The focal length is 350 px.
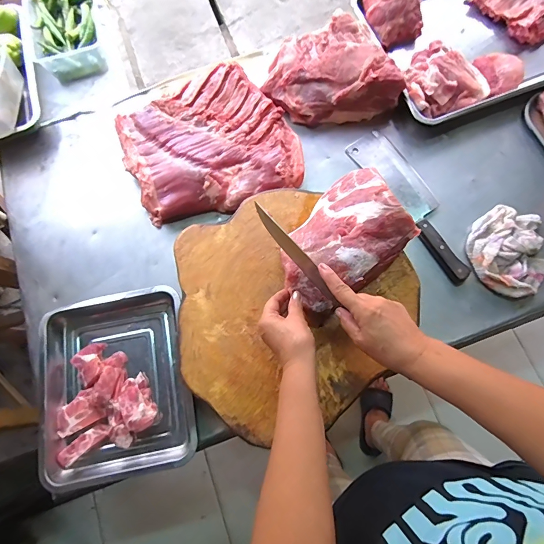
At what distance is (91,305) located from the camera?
0.666 metres

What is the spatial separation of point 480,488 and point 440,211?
537mm

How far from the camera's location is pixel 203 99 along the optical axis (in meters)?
0.750

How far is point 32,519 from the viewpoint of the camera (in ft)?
3.610

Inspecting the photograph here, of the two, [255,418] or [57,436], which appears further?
[57,436]

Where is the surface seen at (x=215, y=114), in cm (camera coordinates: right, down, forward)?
(-11.9, -33.1, 74.5)

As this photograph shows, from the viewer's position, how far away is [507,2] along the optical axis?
0.824 m

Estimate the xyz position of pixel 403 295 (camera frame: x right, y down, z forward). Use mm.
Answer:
(215, 38, 577)

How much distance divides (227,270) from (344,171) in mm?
351

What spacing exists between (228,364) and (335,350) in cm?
17.1

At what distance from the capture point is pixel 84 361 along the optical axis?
0.645 meters

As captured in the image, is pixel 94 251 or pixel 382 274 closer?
pixel 382 274

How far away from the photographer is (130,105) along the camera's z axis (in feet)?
2.629

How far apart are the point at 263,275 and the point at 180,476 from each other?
94.1cm

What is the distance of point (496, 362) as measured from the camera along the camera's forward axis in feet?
4.040

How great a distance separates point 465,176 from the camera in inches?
29.30

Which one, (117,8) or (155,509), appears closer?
(155,509)

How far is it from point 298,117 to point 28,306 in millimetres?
672

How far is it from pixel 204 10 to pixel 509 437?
2.255 metres

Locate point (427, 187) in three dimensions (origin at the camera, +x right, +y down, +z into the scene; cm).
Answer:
(32.5, -17.5, 73.5)

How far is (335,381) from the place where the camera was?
1.794ft

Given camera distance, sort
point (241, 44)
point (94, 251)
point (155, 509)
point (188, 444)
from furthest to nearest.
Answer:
point (241, 44)
point (155, 509)
point (94, 251)
point (188, 444)

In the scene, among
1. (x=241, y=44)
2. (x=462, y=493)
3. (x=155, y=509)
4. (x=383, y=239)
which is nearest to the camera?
(x=462, y=493)
